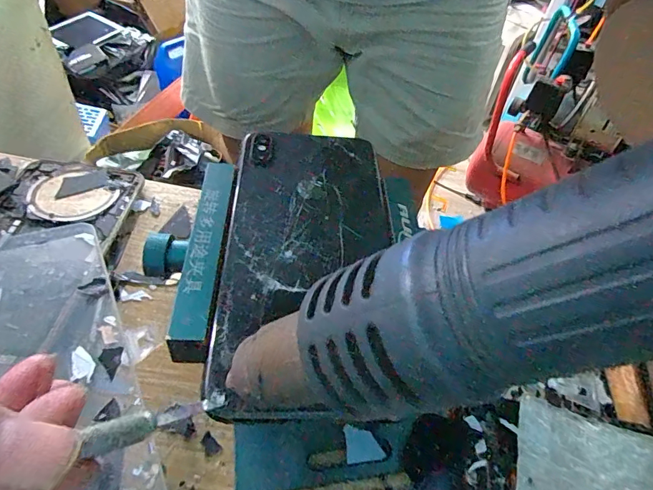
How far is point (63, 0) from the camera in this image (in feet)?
4.815

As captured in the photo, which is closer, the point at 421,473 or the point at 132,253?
the point at 421,473

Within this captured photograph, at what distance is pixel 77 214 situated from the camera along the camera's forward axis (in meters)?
0.265

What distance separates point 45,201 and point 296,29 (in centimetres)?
32.7

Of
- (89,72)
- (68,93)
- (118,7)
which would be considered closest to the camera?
(68,93)

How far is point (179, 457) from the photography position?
8.00 inches

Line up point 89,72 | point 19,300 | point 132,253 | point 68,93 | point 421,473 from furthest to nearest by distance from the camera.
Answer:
1. point 89,72
2. point 68,93
3. point 132,253
4. point 19,300
5. point 421,473

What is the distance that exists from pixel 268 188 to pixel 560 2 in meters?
1.349

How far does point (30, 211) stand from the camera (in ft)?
0.864

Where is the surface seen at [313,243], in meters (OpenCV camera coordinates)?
(-0.006, -0.001, 0.198)

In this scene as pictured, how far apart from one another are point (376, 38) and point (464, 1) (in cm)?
10.0

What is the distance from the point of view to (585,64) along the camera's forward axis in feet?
3.720

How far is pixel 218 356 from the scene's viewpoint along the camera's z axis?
162mm

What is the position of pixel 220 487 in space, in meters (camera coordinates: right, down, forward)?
(-0.046, 0.103, 0.198)

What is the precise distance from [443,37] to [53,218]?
1.387 ft

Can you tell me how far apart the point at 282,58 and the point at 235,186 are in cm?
34.9

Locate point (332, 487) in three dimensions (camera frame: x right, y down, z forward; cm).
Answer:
(0.3, 10.5, 20.1)

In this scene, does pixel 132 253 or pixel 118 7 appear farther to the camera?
pixel 118 7

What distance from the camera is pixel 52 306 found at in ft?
0.743

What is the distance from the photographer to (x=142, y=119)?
1.083 metres

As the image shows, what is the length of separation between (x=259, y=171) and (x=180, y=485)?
14.6cm

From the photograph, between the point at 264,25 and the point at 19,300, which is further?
the point at 264,25

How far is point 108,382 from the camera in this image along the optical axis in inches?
7.52
